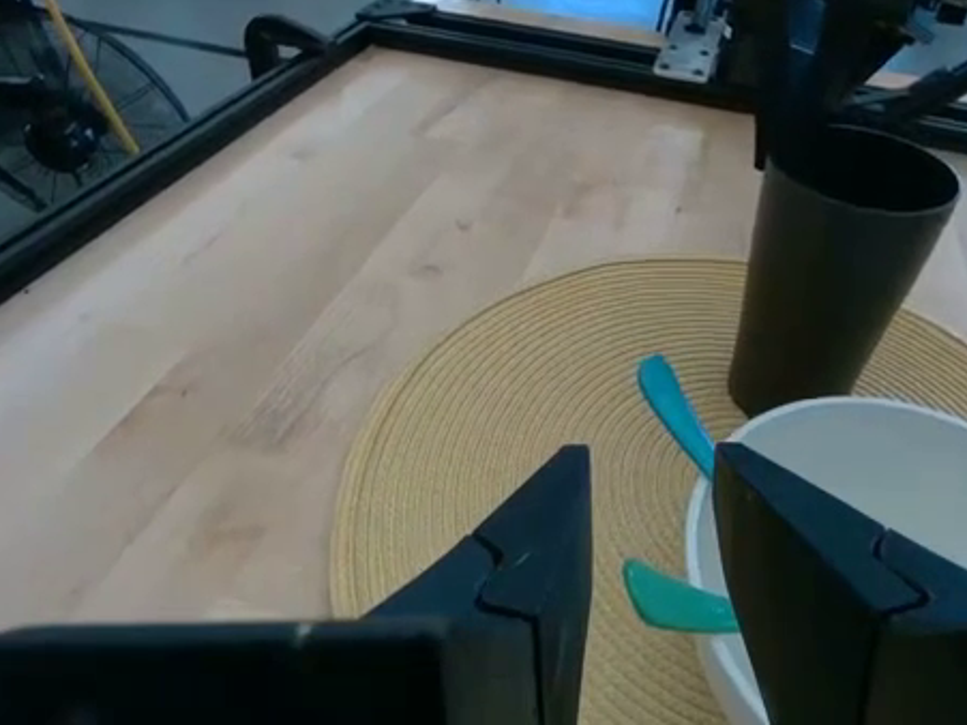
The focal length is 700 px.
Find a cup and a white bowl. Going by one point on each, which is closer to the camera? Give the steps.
Cup: at (860, 189), depth ≈ 30.9 cm
White bowl: at (950, 485), depth ≈ 26.3 cm
Comparison: 26.3 < 30.9
Answer: white bowl
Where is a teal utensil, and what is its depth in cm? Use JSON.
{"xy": [659, 385], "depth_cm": 23.3}
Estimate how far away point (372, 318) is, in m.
0.38
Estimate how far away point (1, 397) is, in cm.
32.2
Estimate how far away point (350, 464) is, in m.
0.31
